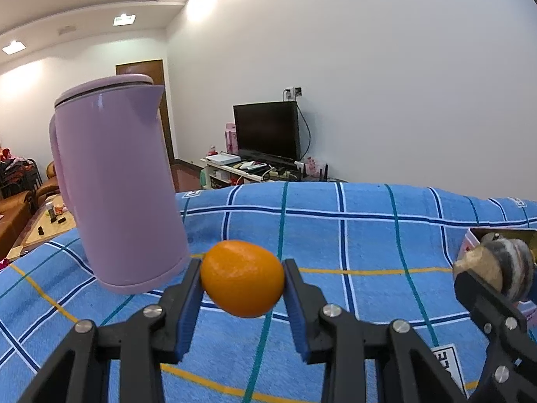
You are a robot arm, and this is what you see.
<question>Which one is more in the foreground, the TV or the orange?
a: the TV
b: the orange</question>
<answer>b: the orange</answer>
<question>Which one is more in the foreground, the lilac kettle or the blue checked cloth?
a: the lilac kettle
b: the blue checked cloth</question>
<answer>a: the lilac kettle</answer>
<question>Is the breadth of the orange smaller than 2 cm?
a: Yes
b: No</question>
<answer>b: No</answer>
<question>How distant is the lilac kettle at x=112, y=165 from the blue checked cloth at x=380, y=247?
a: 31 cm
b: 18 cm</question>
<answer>a: 31 cm</answer>
